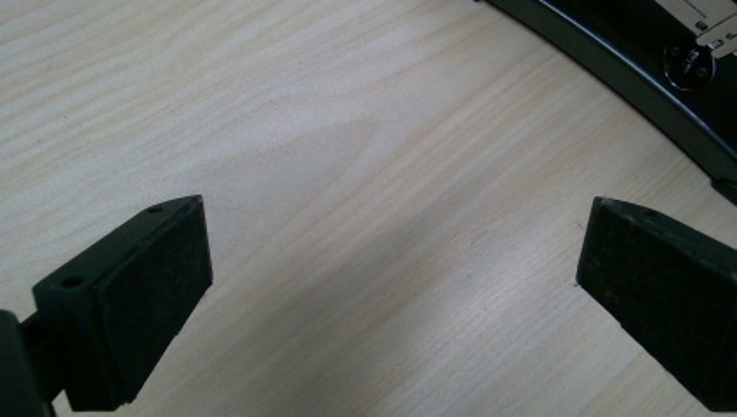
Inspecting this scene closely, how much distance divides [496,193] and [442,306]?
1.93 inches

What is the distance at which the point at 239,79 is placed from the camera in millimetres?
141

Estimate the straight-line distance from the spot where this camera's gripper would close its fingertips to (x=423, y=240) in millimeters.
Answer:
29

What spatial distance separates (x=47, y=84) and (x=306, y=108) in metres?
0.089

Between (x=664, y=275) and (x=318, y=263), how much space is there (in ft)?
0.315

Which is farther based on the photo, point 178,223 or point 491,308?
point 491,308

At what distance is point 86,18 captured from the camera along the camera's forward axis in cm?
13.6

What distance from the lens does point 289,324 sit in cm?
12.7

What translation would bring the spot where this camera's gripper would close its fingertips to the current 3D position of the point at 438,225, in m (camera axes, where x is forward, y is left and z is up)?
(0.029, -0.016, 0.000)

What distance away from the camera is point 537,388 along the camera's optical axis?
0.135m

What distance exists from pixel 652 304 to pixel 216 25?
0.527 feet

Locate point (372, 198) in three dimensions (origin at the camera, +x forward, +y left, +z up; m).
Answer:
(0.140, -0.002, 0.003)

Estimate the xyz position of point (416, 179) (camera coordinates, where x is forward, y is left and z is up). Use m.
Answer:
(0.144, -0.019, 0.011)

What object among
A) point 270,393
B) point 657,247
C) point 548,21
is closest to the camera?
point 657,247

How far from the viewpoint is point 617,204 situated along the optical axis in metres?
0.083

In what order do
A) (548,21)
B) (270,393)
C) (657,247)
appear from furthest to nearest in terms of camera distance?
(548,21) > (270,393) > (657,247)

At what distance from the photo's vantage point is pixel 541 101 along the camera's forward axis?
15.9 centimetres

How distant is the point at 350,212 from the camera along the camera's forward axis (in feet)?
0.451

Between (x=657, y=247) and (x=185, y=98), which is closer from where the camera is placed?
(x=657, y=247)

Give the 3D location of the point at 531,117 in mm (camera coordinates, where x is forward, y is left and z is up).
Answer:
(157, -69, 38)

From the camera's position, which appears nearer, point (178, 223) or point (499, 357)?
point (178, 223)

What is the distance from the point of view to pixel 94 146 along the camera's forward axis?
0.129 meters

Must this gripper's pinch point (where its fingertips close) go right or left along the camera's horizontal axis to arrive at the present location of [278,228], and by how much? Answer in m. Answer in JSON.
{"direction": "left", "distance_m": 0.042}

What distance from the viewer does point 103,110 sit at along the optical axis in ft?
0.431

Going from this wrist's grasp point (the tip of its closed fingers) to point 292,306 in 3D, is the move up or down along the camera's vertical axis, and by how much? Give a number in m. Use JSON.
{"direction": "down", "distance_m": 0.027}

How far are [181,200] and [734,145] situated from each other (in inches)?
7.98

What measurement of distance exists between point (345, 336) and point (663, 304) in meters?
0.090
